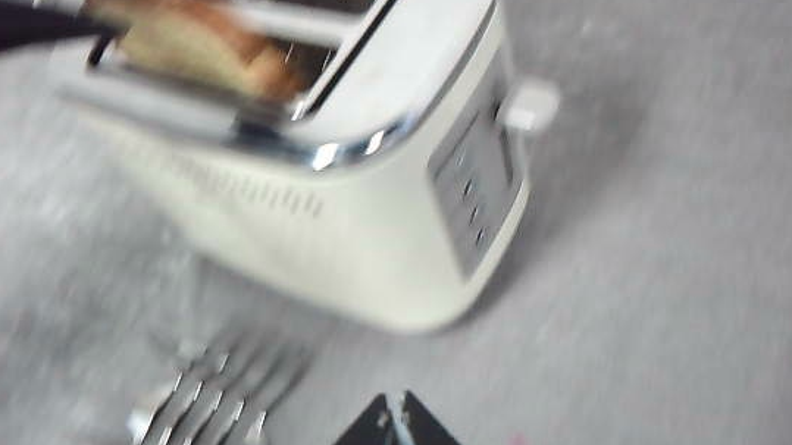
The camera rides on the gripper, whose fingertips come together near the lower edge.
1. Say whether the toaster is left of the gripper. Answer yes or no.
Yes.
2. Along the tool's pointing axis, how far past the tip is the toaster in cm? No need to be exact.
20 cm or so.
